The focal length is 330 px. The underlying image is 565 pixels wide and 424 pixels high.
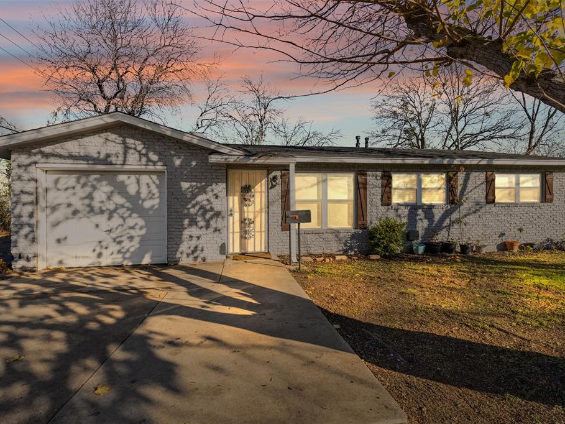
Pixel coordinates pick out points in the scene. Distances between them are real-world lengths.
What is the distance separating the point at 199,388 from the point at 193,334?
1.20 meters

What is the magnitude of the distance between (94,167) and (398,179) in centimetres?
851

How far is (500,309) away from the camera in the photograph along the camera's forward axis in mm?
5052

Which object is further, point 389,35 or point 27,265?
point 27,265

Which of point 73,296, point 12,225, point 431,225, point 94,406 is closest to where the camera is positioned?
point 94,406

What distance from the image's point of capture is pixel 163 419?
2.38m

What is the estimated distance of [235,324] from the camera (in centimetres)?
421

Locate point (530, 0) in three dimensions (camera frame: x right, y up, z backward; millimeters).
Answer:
(2104, 1788, -2701)

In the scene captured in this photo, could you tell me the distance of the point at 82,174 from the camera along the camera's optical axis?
7.91 meters

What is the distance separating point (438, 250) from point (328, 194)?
395 cm

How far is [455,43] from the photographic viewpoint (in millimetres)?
3418

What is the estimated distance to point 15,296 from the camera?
5.70m

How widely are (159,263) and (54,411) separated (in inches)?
228

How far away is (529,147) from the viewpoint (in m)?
23.1

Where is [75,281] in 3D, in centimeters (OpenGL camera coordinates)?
(-415, -139, -666)

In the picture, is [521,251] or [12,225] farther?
[521,251]

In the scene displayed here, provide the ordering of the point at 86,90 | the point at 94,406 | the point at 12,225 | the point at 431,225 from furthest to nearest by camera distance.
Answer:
the point at 86,90 > the point at 431,225 > the point at 12,225 > the point at 94,406

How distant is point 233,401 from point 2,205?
59.3 ft

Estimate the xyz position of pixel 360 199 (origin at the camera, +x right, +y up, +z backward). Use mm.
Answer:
(2397, 367, -9865)

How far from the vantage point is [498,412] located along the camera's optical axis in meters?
2.54

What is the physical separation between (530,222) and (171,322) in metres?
12.1

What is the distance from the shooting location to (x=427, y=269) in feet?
26.6

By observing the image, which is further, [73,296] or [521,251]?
[521,251]
